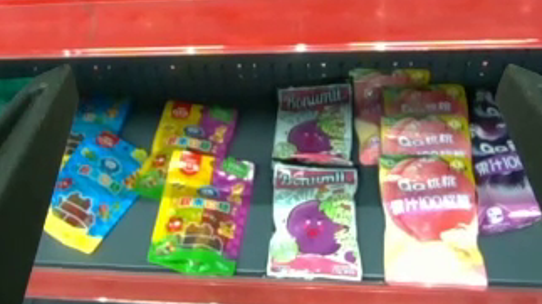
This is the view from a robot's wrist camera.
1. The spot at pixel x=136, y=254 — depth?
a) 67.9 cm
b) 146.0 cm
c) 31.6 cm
a)
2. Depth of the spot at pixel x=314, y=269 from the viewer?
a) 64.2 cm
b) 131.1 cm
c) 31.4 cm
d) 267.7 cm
a)
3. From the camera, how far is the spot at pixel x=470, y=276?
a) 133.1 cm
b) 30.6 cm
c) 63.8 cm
c)
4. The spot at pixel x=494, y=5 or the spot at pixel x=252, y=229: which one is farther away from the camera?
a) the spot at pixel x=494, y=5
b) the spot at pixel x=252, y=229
b)
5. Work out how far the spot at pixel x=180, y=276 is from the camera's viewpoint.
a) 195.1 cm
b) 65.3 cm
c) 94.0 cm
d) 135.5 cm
b)
